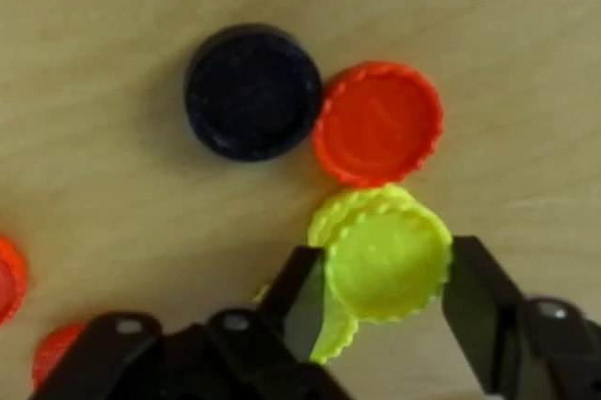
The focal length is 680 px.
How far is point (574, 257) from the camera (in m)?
0.21
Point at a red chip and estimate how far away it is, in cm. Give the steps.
Position in the image: (377, 124)
Edges: (359, 188), (399, 63)
Apparent size = √((399 − 359)² + (188 − 63)²) = 131 px
Physical size ≈ 3.4 cm
Distance = focal length × physical size ÷ apparent size = 680 × 3.4 ÷ 131 = 17.6 cm
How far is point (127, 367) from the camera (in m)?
0.11
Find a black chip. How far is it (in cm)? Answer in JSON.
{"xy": [254, 94], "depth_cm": 15.6}
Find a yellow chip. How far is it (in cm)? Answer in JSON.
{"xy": [389, 269], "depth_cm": 17.4}
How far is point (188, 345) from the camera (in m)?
0.13
